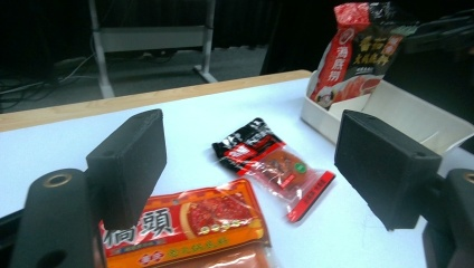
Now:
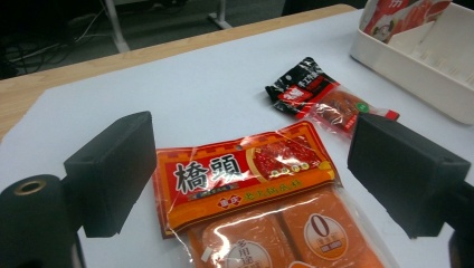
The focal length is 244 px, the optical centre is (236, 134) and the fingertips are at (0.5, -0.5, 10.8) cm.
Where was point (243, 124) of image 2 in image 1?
[185, 178]
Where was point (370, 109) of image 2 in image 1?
[308, 170]
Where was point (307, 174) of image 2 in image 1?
[236, 232]
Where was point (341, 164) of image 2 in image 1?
[274, 223]
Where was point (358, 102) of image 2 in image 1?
[297, 162]
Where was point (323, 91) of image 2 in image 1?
[267, 150]
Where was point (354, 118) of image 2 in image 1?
[290, 178]
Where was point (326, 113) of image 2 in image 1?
[265, 172]
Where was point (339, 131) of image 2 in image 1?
[275, 189]
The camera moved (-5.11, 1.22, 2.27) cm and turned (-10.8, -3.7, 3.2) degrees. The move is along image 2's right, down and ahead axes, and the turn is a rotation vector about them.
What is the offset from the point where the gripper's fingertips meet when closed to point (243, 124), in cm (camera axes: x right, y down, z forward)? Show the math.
In image 1: (185, 178)
Lens distortion: small
Corrected for the turn = (185, 178) rotated by (10.8, 3.7, -3.2) degrees = (203, 134)
Parallax in x = 203 - 243 = -40 px
Pixels from centre = 203 - 236 = -33 px
Depth = (focal length * move right - pixels from centre * move ahead) / parallax = (244 * (-5.11) - (-33) * 2.27) / (-40) = (-1246.84 - (-74.91)) / (-40) = -1171.93 / (-40) = 29.3 cm
Right of the camera = (x - centre x) * depth / focal length = (243 - 236) * 29.3 / 244 = 0.8 cm
Down from the camera = (y - centre y) * depth / focal length = (124 - 134) * 29.3 / 244 = -1.2 cm
Offset = (right, down, depth) - fingertips = (0.8, -1.2, 29.3) - (0.5, -0.5, 10.8) = (0.3, -0.7, 18.5) cm
If I closed now, would that point be between the fingertips? no
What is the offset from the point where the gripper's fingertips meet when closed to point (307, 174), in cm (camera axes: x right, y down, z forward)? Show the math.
In image 1: (236, 232)
Lens distortion: small
Corrected for the turn = (236, 232) rotated by (10.8, 3.7, -3.2) degrees = (255, 181)
Parallax in x = 255 - 307 = -52 px
Pixels from centre = 255 - 236 = 19 px
Depth = (focal length * move right - pixels from centre * move ahead) / parallax = (244 * (-5.11) - 19 * 2.27) / (-52) = (-1246.84 - 43.13) / (-52) = -1289.97 / (-52) = 24.8 cm
Right of the camera = (x - centre x) * depth / focal length = (307 - 236) * 24.8 / 244 = 7.2 cm
Down from the camera = (y - centre y) * depth / focal length = (174 - 134) * 24.8 / 244 = 4.1 cm
Offset = (right, down, depth) - fingertips = (7.2, 4.1, 24.8) - (0.5, -0.5, 10.8) = (6.7, 4.6, 14.0) cm
If I closed now, would that point be between the fingertips? no
